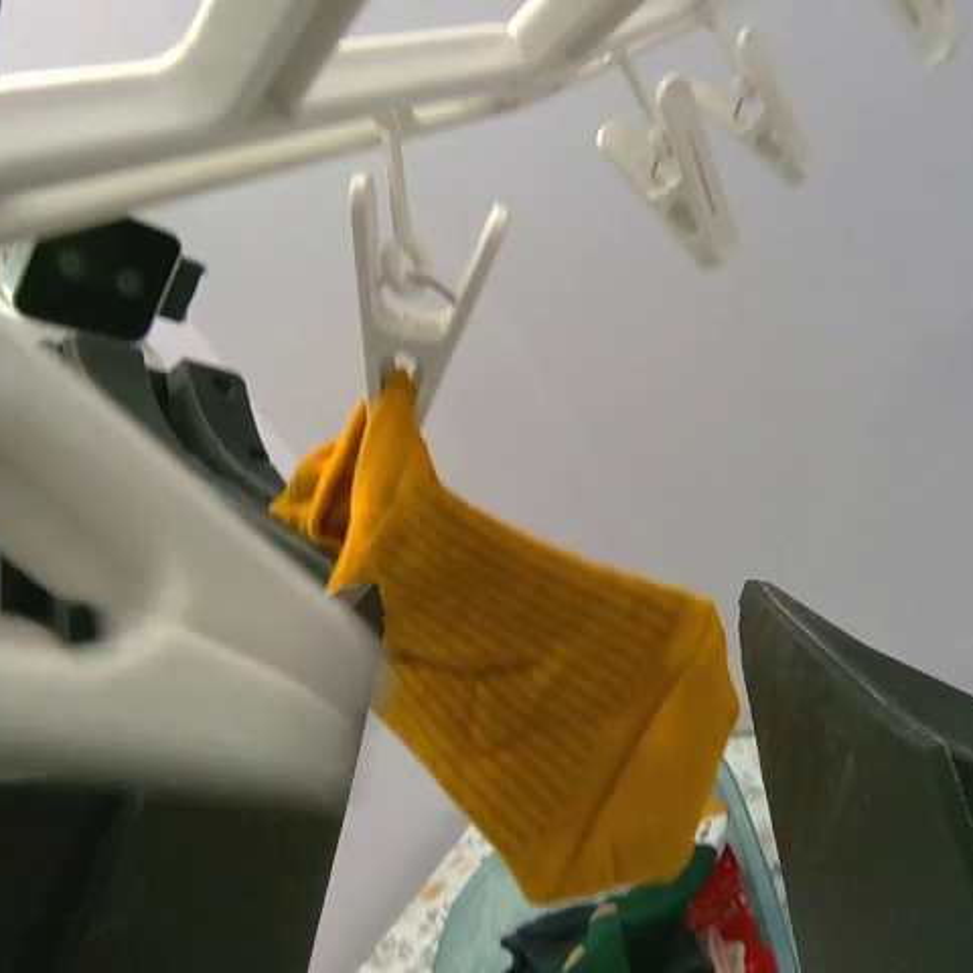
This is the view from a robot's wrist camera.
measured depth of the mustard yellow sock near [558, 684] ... 0.181 m.
